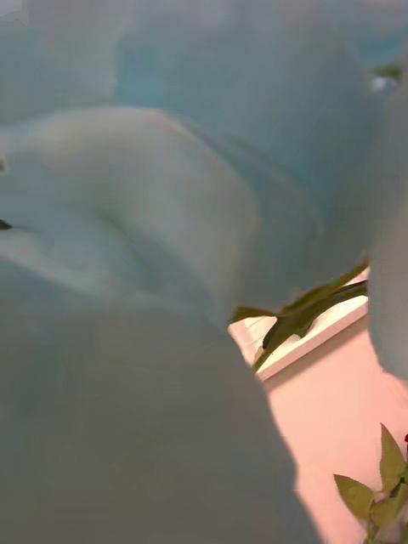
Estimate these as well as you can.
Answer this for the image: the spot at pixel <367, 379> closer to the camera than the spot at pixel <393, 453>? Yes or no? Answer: No.
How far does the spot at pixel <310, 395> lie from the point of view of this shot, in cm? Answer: 52.4 cm.
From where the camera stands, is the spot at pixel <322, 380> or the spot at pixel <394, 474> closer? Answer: The spot at pixel <394, 474>.
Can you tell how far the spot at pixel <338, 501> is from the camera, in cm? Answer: 38.6 cm.
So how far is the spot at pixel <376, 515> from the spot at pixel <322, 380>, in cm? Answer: 21.2 cm.
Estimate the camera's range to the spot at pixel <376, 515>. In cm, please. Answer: 33.5 cm.
